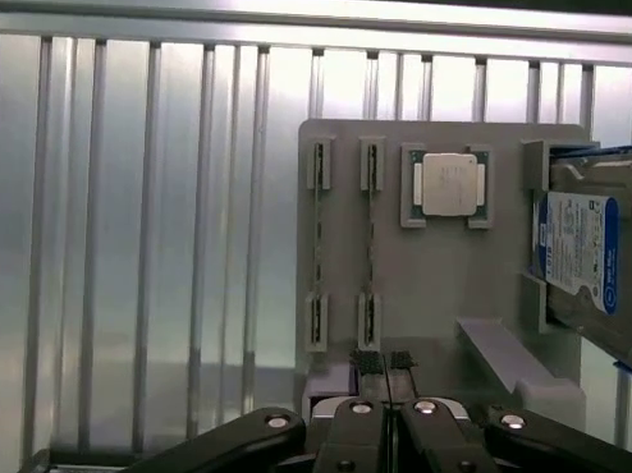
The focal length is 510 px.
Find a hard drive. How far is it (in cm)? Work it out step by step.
Pixel: (622, 267)
Edges: (620, 152), (620, 362)
Size in pixels = 362 - 152 = 210 px
Physical size ≈ 10.2 cm
Depth = focal length × physical size / size in pixels = 510 × 10.2 / 210 = 24.8 cm
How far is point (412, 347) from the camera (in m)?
0.360
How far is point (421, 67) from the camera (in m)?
0.372
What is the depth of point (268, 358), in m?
0.366
